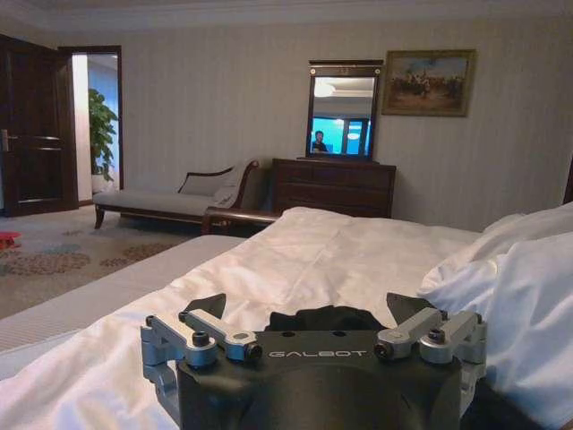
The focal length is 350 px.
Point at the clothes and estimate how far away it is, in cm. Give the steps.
Location: (321, 317)
Edges: (270, 317), (375, 318)
Span in pixels = √((375 − 270)² + (318 − 317)²) = 105 px
Real span ≈ 14.9 cm
Depth = focal length × real span / span in pixels = 350 × 14.9 / 105 = 49.7 cm
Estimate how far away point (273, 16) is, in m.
3.555
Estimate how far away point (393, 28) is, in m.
3.310
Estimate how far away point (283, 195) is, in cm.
335.0
